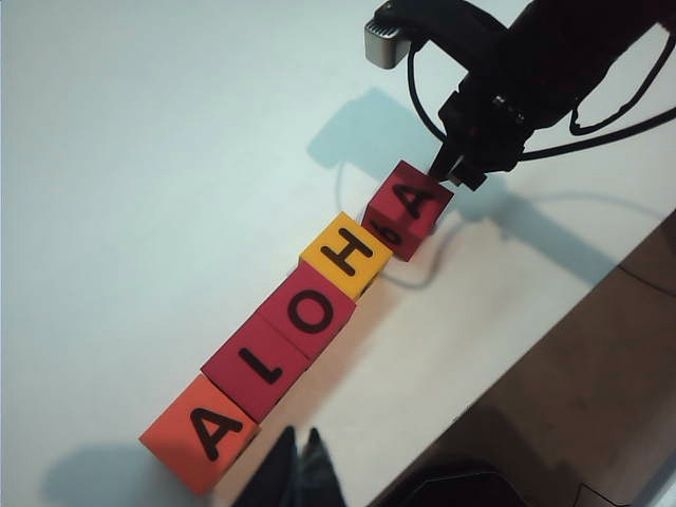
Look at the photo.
In 'from the camera, the orange cube near (198, 437) is on the ___ of the yellow block near (345, 252)', which option is correct, left or right?
Answer:
left
A caption banner slides in from one edge of the photo. From which edge, bottom or top, must it come to cover the orange cube near (198, 437) before the yellow block near (345, 252)?
Answer:
bottom
If this photo were printed on thin paper and held up to a light, would the yellow block near (345, 252) look to the right or left of the orange cube near (198, 437) when seen from the front?
Answer:
right
